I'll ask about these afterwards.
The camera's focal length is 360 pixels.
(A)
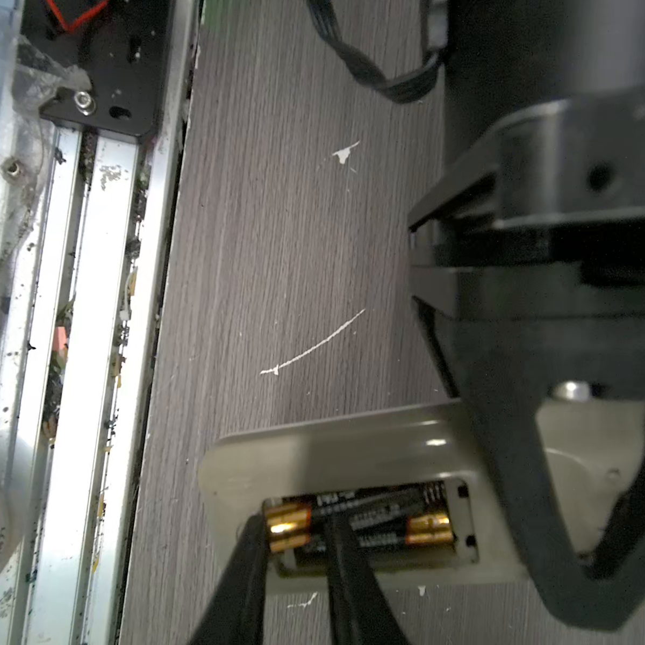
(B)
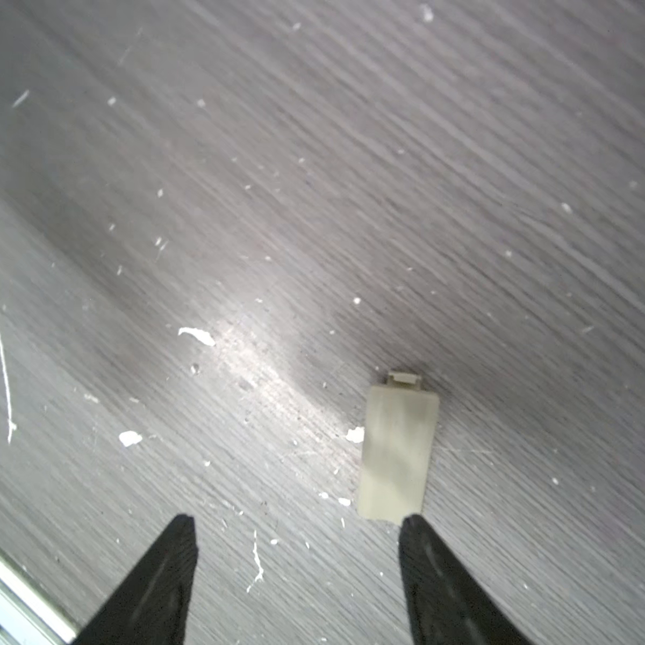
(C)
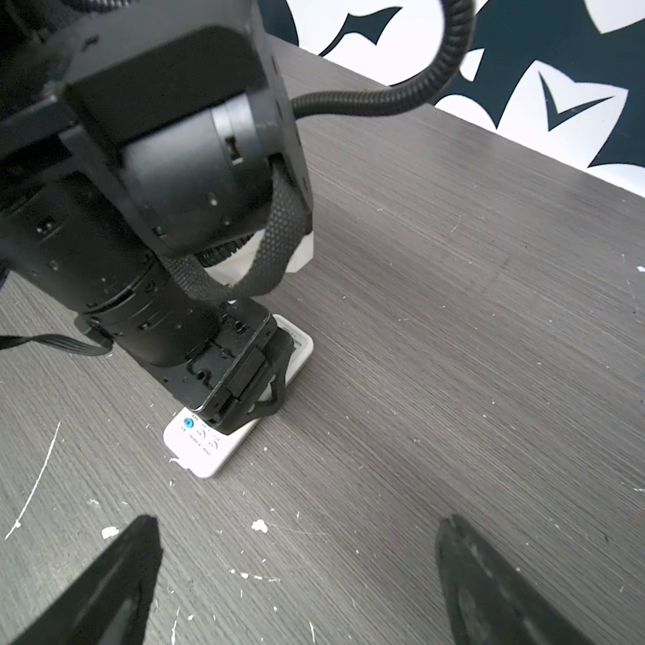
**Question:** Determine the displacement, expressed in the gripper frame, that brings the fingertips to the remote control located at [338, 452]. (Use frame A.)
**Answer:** 1.2 centimeters to the right / 1.4 centimeters up / 1.2 centimeters forward.

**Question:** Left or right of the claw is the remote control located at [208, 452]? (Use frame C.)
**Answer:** Left.

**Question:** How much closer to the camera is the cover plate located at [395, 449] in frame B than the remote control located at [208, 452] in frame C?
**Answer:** 12.7 centimeters.

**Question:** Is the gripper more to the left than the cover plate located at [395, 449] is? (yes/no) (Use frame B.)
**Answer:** Yes.

